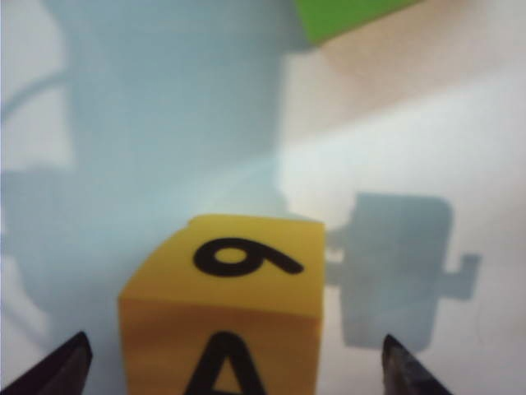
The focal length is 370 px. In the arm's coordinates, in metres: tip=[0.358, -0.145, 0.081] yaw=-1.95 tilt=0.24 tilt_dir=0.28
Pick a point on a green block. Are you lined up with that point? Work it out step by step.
Green block: at (345, 16)
Going straight down, the gripper lands at: (233, 348)
Error right in the image ≈ 0.022 m
Error up in the image ≈ 0.075 m
Image right, in the arm's axes = (cos(yaw), sin(yaw)) = (cos(-1.95), sin(-1.95)) = (-0.370, -0.929)
Image up, in the arm's axes = (-sin(yaw), cos(yaw)) = (0.929, -0.370)
Move = error right * image right + error up * image up = 0.022 * (-0.370, -0.929) + 0.075 * (0.929, -0.370) = (0.062, -0.048) m
New position = tip + move = (0.358, -0.145) + (0.062, -0.048) = (0.420, -0.193) m
Length of the move = sqrt(0.062^2 + (-0.048)^2) = 0.078 m
Lined up (within 0.02 m)? 0.078 >= 0.02, so no
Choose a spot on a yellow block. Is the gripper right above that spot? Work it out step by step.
Yellow block: at (223, 305)
Going straight down, the gripper lands at: (233, 348)
Error right in the image ≈ -0.001 m
Error up in the image ≈ 0.016 m
Image right, in the arm's axes = (cos(yaw), sin(yaw)) = (cos(-1.95), sin(-1.95)) = (-0.370, -0.929)
Image up, in the arm's axes = (-sin(yaw), cos(yaw)) = (0.929, -0.370)
Move = error right * image right + error up * image up = -0.001 * (-0.370, -0.929) + 0.016 * (0.929, -0.370) = (0.015, -0.005) m
New position = tip + move = (0.358, -0.145) + (0.015, -0.005) = (0.373, -0.150) m
Length of the move = sqrt(0.015^2 + (-0.005)^2) = 0.016 m
Lined up (within 0.02 m)? 0.016 < 0.02, so yes
